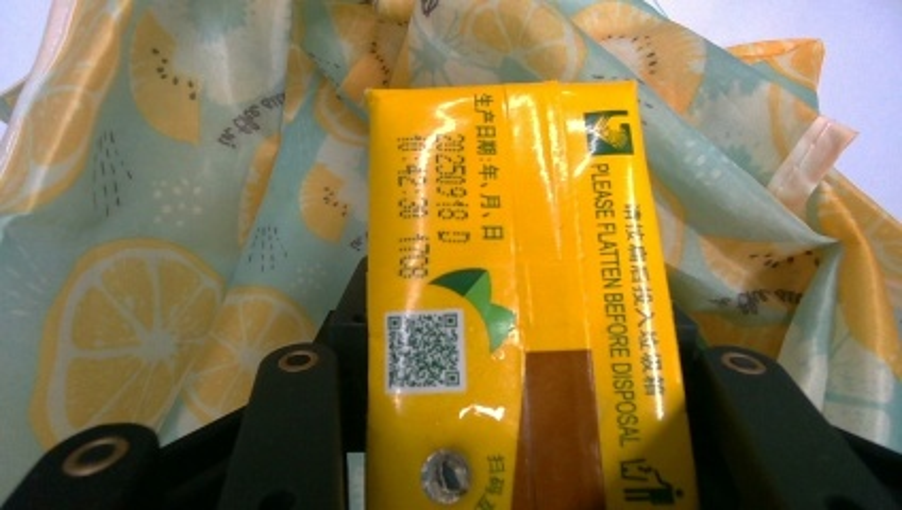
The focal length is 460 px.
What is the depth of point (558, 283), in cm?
7.1
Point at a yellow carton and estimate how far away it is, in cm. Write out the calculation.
Location: (528, 404)
Edges: (368, 298), (666, 294)
Size in the image = √((666 − 368)² + (298 − 294)²) = 298 px
True size ≈ 4.6 cm
Distance from the camera = focal length × true size / size in the image = 460 × 4.6 / 298 = 7.1 cm
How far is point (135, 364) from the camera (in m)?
0.10
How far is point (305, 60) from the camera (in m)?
0.17
